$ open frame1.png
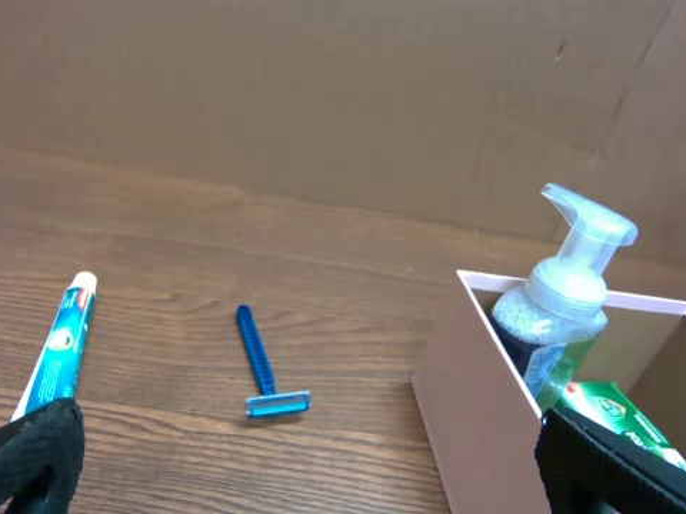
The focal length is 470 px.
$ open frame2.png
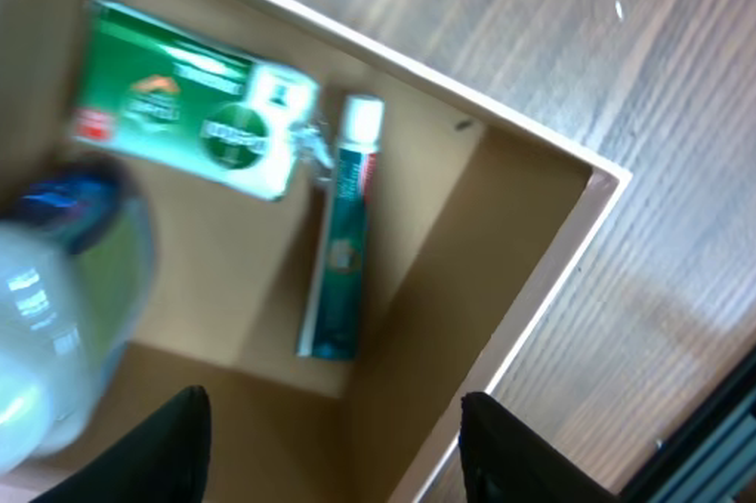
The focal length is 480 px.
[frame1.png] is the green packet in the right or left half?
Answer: Right.
